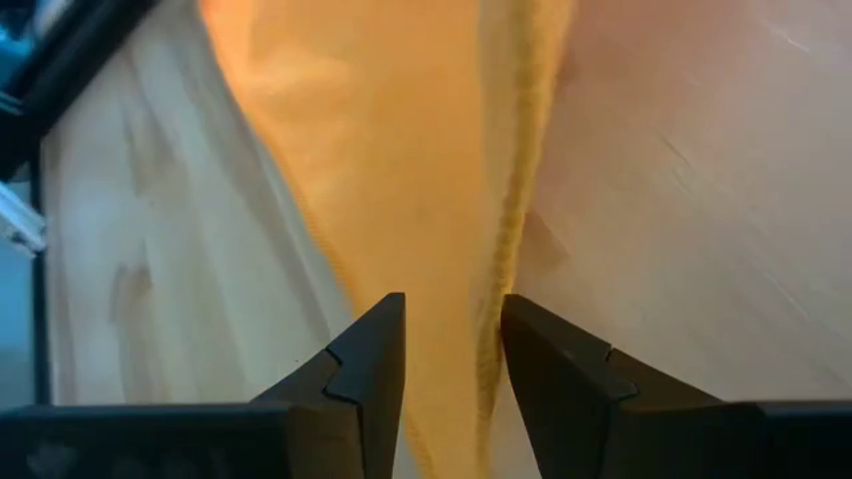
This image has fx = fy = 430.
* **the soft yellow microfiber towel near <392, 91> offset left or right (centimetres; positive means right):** -2.3
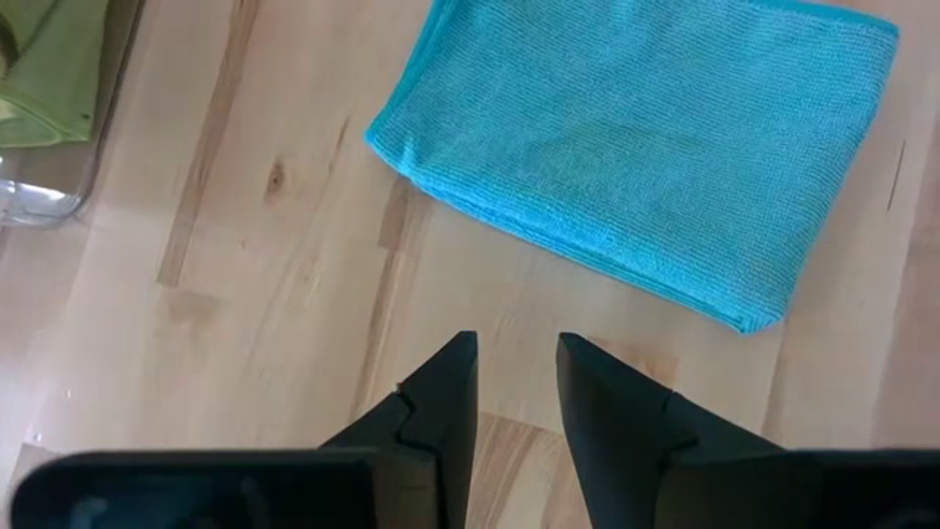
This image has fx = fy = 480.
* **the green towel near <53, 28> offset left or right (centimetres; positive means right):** -20.5
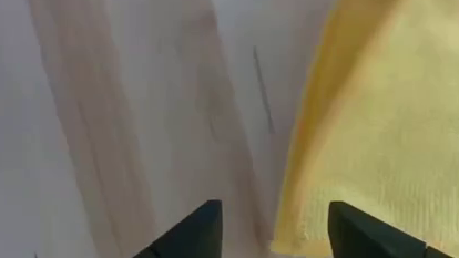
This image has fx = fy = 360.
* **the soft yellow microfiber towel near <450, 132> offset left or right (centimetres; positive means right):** 6.4
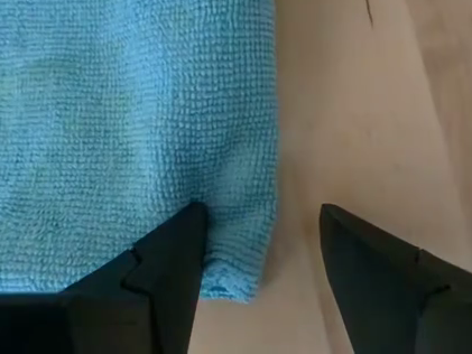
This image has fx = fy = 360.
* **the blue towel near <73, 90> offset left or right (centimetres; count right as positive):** -5.8
